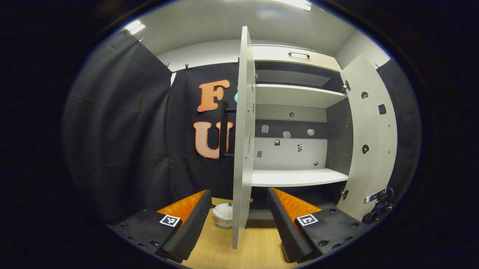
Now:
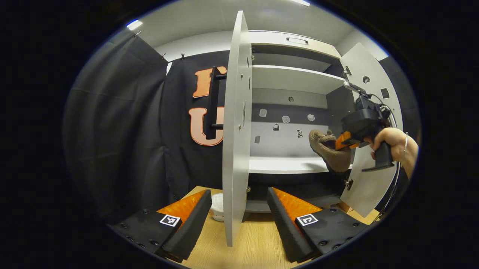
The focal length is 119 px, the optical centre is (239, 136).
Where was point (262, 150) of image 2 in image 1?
[264, 164]
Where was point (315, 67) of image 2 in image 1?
[315, 82]
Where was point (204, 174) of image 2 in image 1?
[208, 184]
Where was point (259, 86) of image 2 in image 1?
[261, 103]
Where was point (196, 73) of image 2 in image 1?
[200, 86]
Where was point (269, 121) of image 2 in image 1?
[271, 136]
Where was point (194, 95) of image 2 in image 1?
[198, 108]
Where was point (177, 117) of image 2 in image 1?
[182, 130]
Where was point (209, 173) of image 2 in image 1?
[212, 183]
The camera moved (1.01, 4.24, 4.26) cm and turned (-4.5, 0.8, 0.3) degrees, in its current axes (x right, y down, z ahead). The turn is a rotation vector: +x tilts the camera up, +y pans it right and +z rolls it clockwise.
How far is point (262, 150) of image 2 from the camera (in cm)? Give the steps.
Same point in image 1: (264, 164)
Lens distortion: too large to triangulate
Estimated depth ≈ 66.5 cm
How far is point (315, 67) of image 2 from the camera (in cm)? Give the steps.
Same point in image 1: (315, 82)
Lens distortion: too large to triangulate
Estimated depth ≈ 51.1 cm
